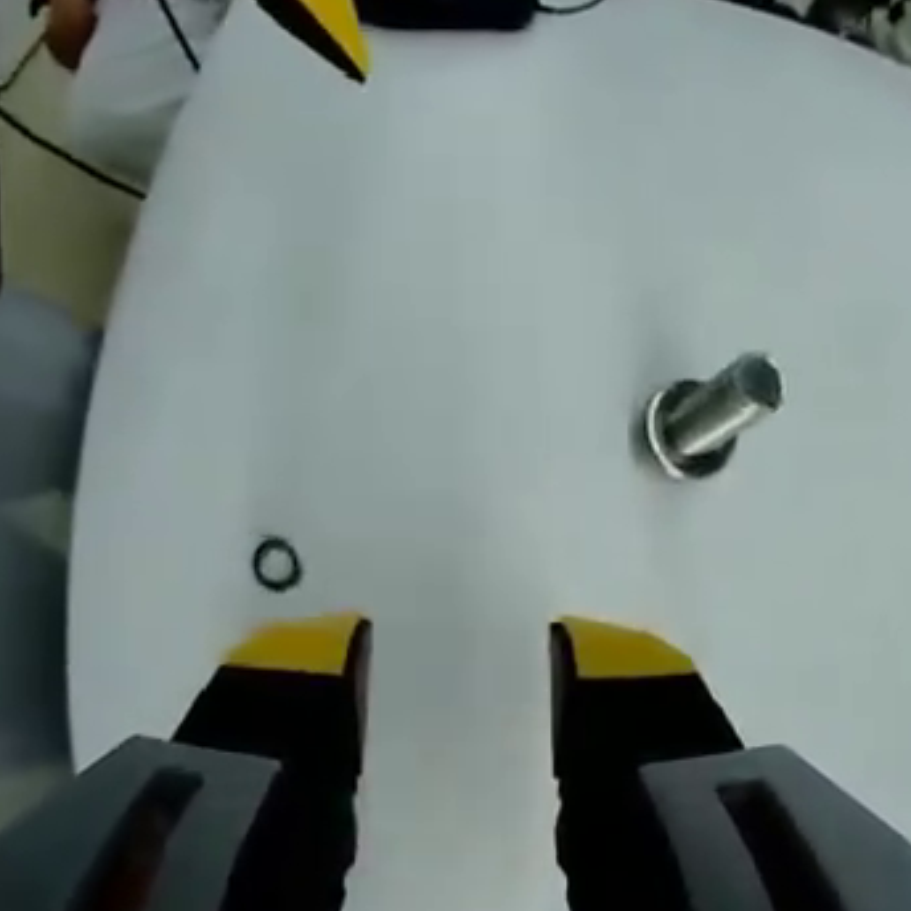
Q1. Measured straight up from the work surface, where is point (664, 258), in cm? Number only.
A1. 0.0

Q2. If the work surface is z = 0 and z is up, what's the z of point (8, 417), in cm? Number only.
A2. 1.7

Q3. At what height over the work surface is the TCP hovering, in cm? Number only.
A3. 5.7

